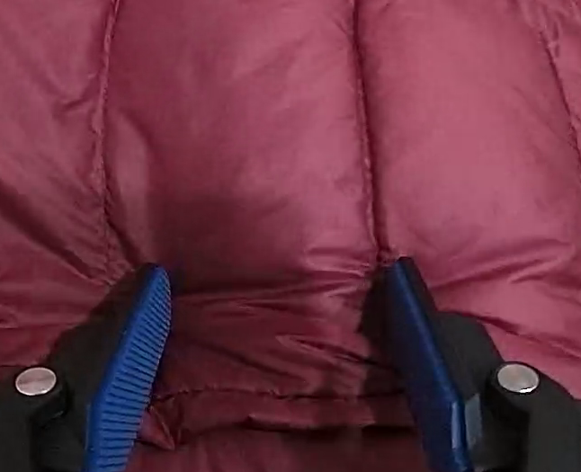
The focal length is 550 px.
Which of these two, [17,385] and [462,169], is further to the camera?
[462,169]

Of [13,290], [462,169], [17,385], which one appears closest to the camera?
[17,385]

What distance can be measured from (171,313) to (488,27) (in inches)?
4.69

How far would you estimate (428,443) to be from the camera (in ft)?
0.275

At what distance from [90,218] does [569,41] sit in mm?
155

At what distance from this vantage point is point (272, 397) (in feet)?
0.362

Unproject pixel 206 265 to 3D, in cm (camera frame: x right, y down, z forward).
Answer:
(-1.8, 0.7, 11.6)

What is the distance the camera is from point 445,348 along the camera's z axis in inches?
3.56

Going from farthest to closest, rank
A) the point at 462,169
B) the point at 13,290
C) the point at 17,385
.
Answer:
1. the point at 462,169
2. the point at 13,290
3. the point at 17,385

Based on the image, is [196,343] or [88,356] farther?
[196,343]

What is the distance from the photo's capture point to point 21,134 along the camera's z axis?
120 mm

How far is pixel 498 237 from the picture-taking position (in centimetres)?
12.8

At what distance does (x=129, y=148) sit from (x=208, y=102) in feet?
0.073

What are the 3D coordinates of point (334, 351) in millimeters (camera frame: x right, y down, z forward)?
(9, 24, 113)

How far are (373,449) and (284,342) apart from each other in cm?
3.0

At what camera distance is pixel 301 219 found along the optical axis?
4.84 inches

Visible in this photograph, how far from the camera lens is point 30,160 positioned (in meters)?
0.118

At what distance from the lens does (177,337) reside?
11.4cm

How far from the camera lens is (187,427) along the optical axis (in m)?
0.107

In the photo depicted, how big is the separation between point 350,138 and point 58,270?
0.074 metres

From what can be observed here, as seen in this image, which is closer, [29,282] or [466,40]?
[29,282]

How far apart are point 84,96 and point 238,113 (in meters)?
0.039

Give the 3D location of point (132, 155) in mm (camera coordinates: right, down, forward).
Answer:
(-36, -18, 123)
